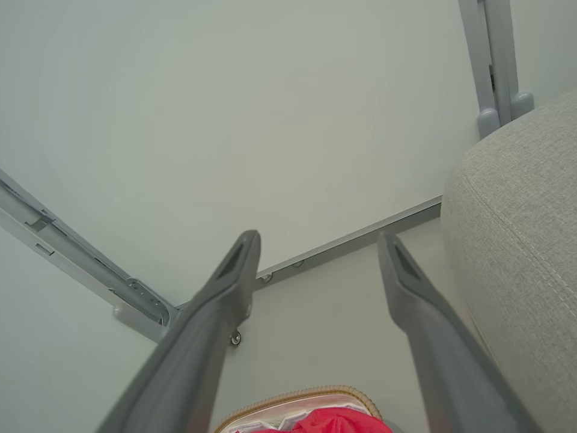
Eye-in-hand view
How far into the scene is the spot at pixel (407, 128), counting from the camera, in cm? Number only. 58.3
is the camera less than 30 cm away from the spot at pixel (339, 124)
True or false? false
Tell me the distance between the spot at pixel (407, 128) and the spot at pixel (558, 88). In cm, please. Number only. 29.6
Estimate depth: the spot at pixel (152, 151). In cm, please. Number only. 62.6
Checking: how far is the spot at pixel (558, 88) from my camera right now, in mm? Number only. 519
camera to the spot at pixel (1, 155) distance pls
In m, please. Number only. 0.629
